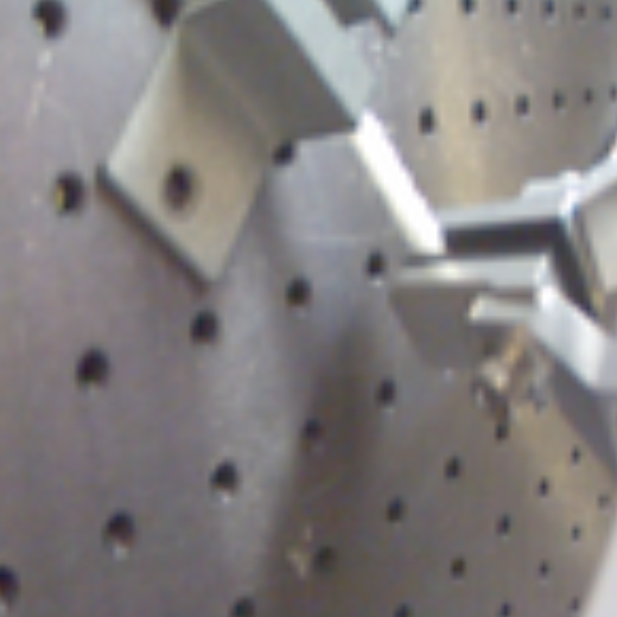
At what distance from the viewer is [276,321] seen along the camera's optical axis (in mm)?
148

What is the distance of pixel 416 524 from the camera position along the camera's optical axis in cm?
18.2

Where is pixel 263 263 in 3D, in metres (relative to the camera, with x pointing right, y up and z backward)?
(-0.010, 0.007, -0.145)

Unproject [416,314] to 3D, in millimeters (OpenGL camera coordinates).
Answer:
(22, -1, -136)

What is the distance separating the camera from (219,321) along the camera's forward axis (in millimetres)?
139

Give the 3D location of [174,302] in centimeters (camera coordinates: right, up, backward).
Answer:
(-2.7, 0.1, -13.1)

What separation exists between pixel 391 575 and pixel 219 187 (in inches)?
3.71

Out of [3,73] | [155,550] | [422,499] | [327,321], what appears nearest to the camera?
[3,73]

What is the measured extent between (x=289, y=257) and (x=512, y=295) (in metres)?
0.06

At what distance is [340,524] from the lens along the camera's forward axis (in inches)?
6.43

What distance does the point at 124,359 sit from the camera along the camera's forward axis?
12.5cm

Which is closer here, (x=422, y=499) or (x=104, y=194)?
(x=104, y=194)

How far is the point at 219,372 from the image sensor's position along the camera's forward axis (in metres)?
0.14

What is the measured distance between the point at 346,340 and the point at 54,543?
7.8 centimetres

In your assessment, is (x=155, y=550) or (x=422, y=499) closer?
(x=155, y=550)

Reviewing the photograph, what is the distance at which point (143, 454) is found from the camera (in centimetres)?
12.8

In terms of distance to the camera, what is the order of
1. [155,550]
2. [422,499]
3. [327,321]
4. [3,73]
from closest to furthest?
[3,73], [155,550], [327,321], [422,499]

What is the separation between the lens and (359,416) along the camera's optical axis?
166 mm

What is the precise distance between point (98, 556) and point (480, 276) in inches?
3.23

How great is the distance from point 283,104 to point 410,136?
0.05 m

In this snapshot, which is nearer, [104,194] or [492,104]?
[104,194]

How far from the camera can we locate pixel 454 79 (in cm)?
18.5

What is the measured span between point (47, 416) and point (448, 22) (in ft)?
0.44
